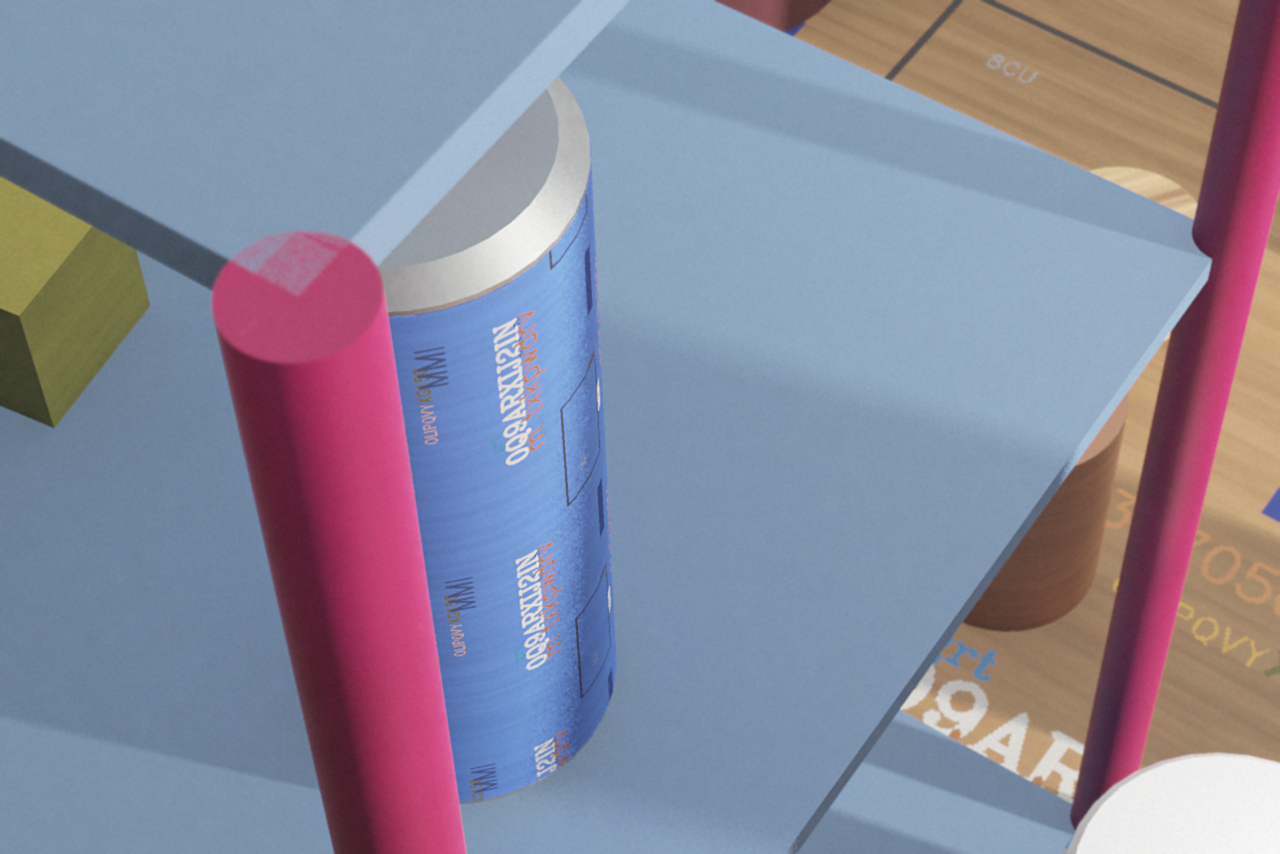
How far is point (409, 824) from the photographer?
11.31 inches

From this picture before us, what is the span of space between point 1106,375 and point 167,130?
0.973 feet

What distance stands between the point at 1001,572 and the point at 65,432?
301 millimetres

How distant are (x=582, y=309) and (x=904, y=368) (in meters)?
0.144

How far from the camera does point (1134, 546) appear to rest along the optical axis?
1.989ft

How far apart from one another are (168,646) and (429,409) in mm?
127

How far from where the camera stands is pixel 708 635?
1.563 ft

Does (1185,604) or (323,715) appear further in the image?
(1185,604)

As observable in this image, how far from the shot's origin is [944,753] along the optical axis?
0.721 metres

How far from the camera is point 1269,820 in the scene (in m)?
0.601

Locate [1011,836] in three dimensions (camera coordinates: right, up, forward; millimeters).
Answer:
(95, -104, 706)

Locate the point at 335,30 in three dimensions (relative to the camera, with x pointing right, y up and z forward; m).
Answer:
(-0.027, 0.035, 0.248)

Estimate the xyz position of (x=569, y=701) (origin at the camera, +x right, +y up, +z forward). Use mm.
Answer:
(-11, -44, 443)

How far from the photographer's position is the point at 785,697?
469 millimetres

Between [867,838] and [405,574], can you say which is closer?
[405,574]

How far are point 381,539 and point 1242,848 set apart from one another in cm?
38.9

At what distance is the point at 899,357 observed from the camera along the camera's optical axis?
1.682 feet

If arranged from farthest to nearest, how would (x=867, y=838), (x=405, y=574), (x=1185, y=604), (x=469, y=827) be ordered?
1. (x=1185, y=604)
2. (x=867, y=838)
3. (x=469, y=827)
4. (x=405, y=574)

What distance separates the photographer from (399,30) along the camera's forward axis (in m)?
0.248

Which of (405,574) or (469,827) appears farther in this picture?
(469,827)

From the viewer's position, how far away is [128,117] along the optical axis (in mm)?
242

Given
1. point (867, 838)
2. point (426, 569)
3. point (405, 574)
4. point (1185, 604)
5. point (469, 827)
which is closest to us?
point (405, 574)

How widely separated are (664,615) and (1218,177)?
0.434ft
